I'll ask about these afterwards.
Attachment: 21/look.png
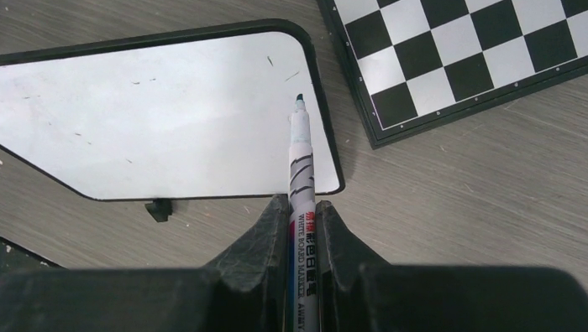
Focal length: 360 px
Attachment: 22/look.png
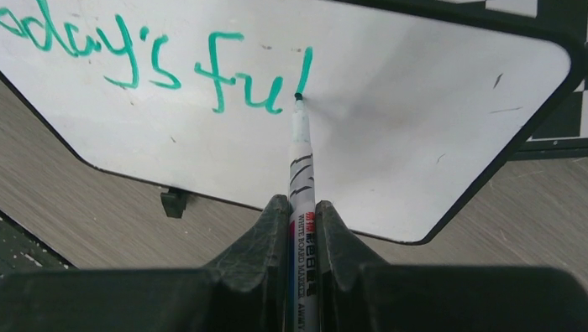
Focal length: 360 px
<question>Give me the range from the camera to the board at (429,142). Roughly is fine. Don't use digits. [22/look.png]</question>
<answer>eighteen centimetres</answer>
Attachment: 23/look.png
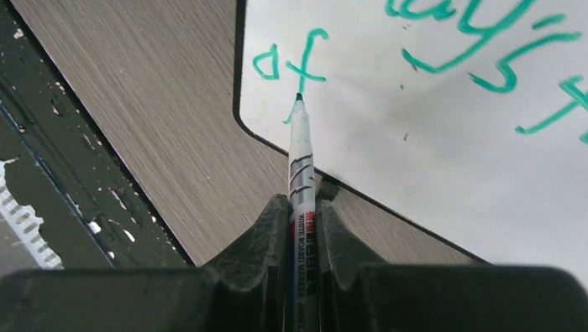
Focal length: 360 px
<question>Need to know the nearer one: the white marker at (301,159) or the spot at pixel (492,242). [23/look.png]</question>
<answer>the white marker at (301,159)</answer>
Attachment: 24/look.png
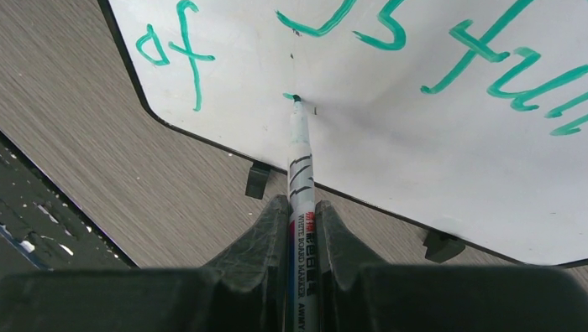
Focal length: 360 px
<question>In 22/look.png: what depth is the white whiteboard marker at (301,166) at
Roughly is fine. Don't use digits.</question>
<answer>fourteen centimetres</answer>
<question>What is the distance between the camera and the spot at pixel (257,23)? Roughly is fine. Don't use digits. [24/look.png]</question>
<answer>fourteen centimetres</answer>
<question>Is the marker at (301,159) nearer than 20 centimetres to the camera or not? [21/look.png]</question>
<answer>yes</answer>
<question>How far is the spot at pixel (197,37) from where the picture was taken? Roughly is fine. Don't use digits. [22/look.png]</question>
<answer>sixteen centimetres</answer>
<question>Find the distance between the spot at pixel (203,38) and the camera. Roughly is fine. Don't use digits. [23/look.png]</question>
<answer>twenty-nine centimetres</answer>
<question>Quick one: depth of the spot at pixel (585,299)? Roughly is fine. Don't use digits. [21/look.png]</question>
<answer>three centimetres</answer>
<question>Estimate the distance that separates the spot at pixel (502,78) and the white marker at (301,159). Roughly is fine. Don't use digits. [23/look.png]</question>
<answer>nine centimetres</answer>
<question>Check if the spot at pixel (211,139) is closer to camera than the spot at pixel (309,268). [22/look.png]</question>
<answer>no</answer>
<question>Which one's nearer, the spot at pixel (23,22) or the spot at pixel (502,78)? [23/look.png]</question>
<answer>the spot at pixel (502,78)</answer>
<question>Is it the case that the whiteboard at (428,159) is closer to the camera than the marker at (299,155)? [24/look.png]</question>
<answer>no</answer>
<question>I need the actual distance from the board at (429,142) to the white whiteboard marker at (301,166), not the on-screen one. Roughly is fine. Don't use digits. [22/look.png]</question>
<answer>eight centimetres</answer>
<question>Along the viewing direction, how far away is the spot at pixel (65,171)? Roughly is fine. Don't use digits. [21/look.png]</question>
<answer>thirty-seven centimetres</answer>
